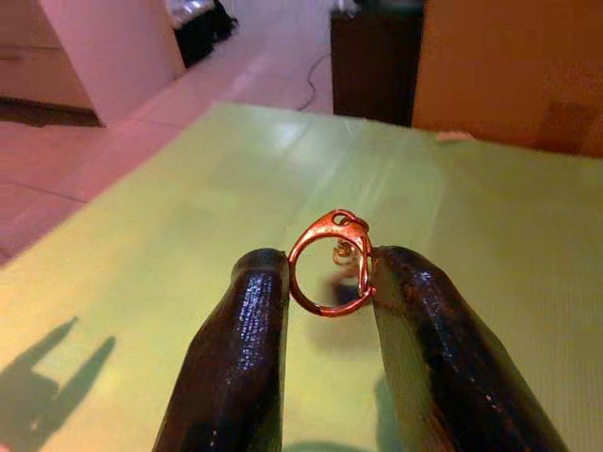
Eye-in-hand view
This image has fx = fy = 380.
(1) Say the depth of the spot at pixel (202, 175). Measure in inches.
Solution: 17.2in
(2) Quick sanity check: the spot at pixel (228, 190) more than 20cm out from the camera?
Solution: yes
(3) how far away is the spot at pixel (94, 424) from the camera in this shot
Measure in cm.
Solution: 24.3cm
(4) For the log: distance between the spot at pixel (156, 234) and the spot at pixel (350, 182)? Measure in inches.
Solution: 7.9in
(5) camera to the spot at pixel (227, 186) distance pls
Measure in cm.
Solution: 41.5cm
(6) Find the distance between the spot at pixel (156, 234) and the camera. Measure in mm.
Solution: 370mm
